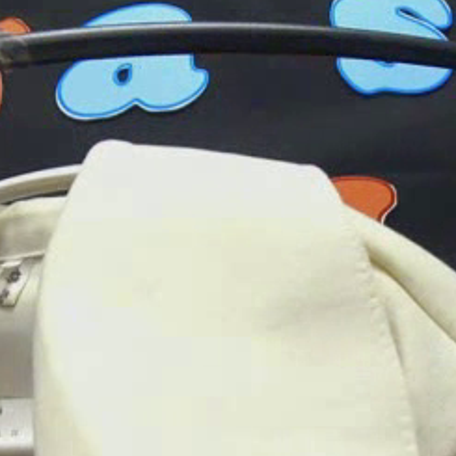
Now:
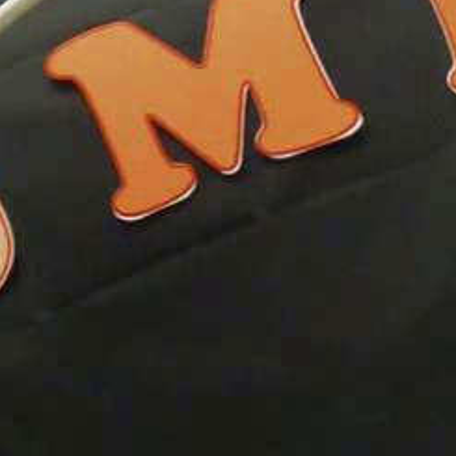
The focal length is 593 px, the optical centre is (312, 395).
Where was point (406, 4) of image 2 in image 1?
out of view
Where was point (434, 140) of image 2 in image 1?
out of view
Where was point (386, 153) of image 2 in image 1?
hidden
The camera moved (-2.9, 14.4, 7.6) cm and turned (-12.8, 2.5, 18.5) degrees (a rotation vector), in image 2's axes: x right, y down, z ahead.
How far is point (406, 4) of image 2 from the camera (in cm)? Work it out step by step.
Same point in image 1: out of view, so can't triangulate
Depth ≈ 71.6 cm
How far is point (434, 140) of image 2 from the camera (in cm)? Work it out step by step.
Same point in image 1: out of view, so can't triangulate
Depth ≈ 81.9 cm
